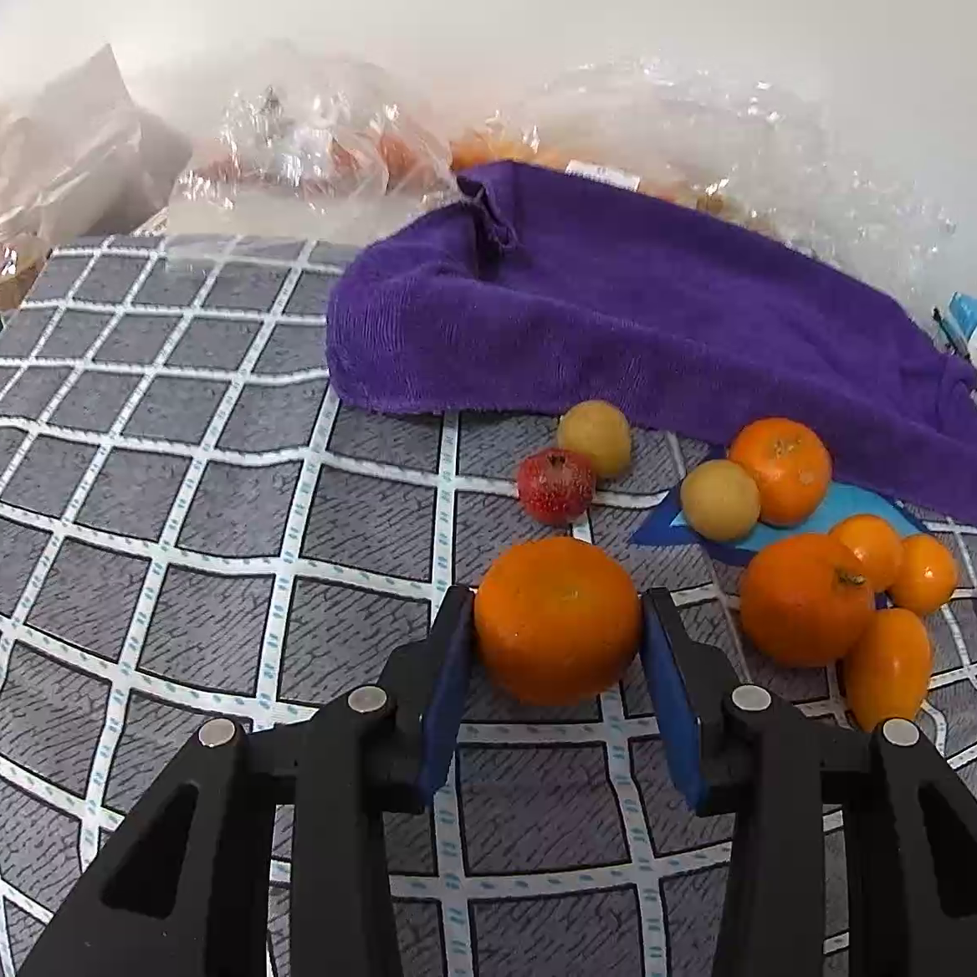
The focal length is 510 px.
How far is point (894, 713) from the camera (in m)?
0.116
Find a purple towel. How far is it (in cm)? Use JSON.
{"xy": [512, 306], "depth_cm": 16.4}
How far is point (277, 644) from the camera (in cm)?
10.7
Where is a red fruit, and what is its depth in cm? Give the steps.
Position in the image: (554, 480)
Endpoints: (521, 503), (591, 468)
Apparent span = √((591 − 521)² + (503 − 468)²) = 78 px
True span ≈ 2.3 cm
Distance = focal length × true span ÷ apparent span = 510 × 2.3 ÷ 78 = 15.0 cm
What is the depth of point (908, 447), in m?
0.196
